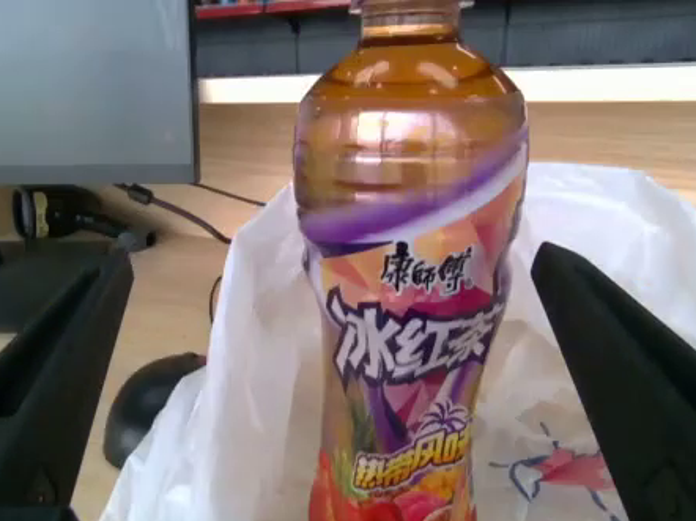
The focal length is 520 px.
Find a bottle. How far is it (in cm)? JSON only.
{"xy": [411, 134], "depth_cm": 10.1}
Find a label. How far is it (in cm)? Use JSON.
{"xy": [403, 262], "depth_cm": 10.8}
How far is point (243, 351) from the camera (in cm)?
19.2
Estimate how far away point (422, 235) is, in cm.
10.5
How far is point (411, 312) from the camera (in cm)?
11.2
